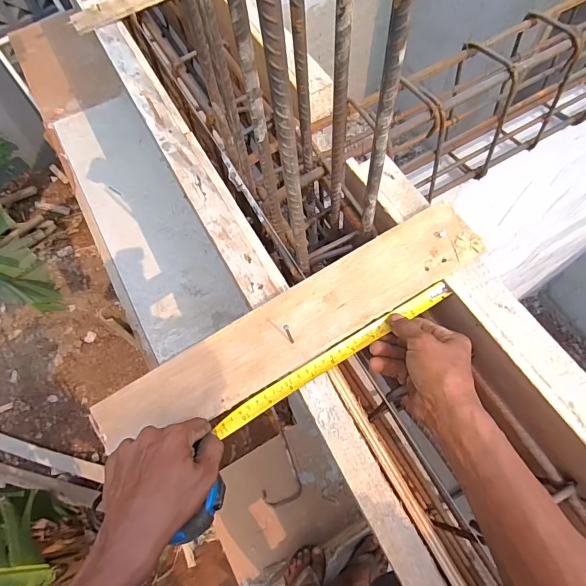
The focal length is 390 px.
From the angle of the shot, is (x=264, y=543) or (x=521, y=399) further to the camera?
(x=264, y=543)

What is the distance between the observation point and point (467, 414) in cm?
32.3

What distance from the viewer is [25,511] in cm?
144.0

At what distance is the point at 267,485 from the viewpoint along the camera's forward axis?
1.23 meters

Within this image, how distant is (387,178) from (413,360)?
0.23 m

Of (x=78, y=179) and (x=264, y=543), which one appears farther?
(x=78, y=179)

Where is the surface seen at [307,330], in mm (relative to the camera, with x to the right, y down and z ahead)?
(15, 39, 413)

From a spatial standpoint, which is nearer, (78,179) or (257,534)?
(257,534)

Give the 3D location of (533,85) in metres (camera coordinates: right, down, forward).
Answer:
(0.507, -0.438, 0.829)

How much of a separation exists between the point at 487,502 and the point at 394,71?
329 millimetres

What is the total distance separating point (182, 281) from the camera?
1470 mm

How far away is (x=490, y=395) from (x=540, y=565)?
18.2 cm

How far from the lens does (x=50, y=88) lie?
6.383ft

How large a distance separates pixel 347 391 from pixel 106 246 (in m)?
1.40

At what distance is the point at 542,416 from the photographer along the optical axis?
0.39m

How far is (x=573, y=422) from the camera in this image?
36.2 centimetres

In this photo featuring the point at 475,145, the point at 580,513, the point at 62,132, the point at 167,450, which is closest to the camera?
the point at 167,450

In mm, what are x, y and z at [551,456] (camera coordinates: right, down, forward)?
(272, 172, 415)

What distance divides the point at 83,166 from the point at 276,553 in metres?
1.63

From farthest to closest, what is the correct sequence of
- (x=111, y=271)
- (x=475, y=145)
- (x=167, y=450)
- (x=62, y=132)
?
(x=62, y=132), (x=111, y=271), (x=475, y=145), (x=167, y=450)

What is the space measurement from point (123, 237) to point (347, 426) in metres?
1.40

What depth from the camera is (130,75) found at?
1.941 ft

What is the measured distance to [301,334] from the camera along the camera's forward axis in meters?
0.41
